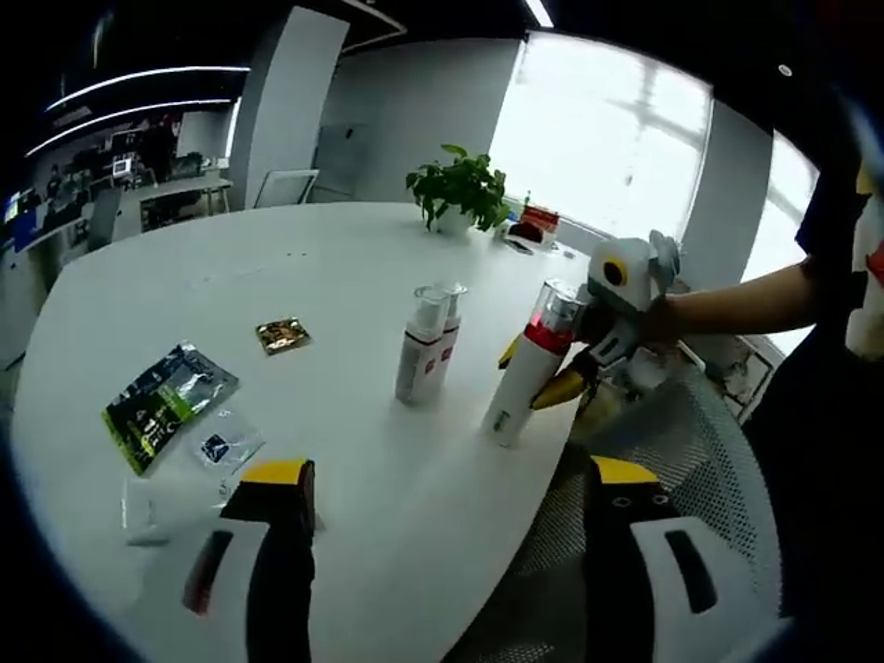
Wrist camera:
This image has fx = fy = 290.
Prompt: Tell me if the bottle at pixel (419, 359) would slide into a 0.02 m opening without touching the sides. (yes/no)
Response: No.

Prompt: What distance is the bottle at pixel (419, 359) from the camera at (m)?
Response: Approximately 0.265 m.

